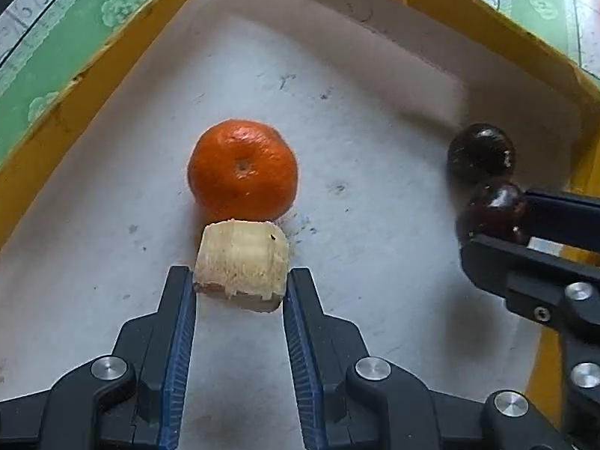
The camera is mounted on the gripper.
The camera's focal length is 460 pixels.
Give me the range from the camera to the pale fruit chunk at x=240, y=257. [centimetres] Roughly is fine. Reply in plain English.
In camera coordinates, the pale fruit chunk at x=240, y=257 has a depth of 11 centimetres.
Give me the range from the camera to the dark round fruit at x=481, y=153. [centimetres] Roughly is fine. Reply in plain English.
In camera coordinates, the dark round fruit at x=481, y=153 has a depth of 16 centimetres.
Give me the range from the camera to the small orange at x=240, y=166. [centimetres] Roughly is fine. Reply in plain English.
In camera coordinates, the small orange at x=240, y=166 has a depth of 14 centimetres.
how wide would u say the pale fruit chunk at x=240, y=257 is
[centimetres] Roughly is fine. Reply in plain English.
The real-world width of the pale fruit chunk at x=240, y=257 is close to 2 centimetres.
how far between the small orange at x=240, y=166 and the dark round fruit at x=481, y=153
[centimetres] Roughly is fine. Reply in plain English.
In the real scene, the small orange at x=240, y=166 and the dark round fruit at x=481, y=153 are separated by 10 centimetres, point to point.
